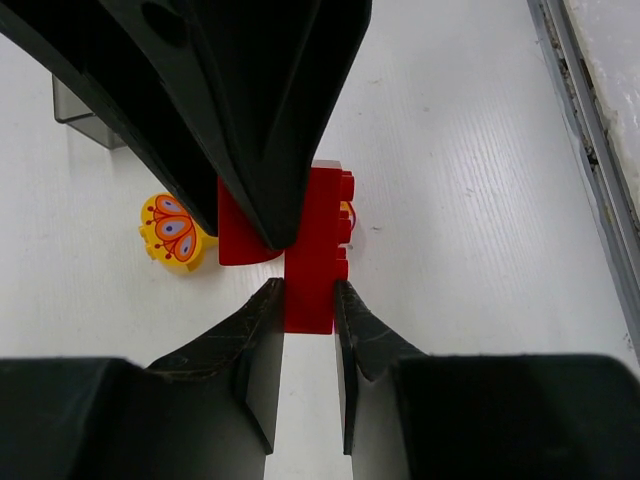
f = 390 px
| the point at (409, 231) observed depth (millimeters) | 336 |
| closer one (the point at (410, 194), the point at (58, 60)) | point at (58, 60) |
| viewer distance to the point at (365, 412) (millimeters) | 49 |
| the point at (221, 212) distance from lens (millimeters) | 122 |
